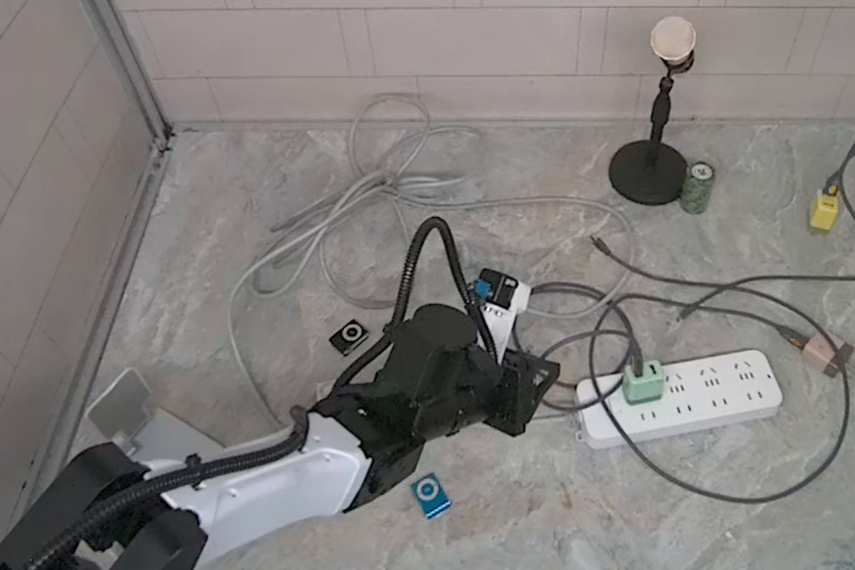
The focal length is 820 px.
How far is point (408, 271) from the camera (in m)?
0.658
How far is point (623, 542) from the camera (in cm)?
83.9
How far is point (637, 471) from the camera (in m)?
0.882
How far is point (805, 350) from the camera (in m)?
0.961
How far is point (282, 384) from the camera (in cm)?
94.6
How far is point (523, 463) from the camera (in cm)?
89.0
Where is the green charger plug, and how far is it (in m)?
(644, 386), 0.880 m
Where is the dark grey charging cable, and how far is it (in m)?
(724, 295), 1.022 m
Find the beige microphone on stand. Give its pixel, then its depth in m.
(648, 173), 1.138 m
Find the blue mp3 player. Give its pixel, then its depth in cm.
(431, 495), 85.4 cm
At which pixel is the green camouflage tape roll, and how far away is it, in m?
(699, 178), 1.066 m
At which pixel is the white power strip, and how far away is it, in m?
(728, 390), 0.918 m
